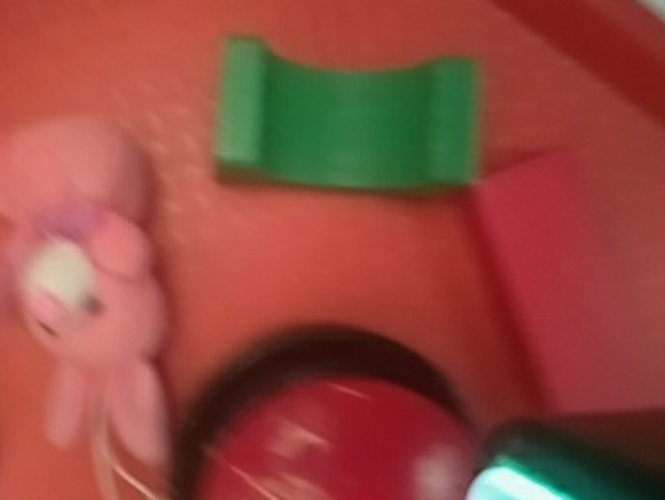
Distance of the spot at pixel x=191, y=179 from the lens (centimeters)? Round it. Roughly 17 centimeters.
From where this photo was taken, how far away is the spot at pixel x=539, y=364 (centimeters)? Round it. That's 18 centimeters.
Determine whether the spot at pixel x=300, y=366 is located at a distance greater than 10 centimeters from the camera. Yes
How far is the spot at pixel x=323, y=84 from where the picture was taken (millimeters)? Estimated at 167 millimeters.
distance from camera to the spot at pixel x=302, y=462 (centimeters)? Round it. 14 centimeters, roughly.
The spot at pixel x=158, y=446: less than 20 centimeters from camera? Yes
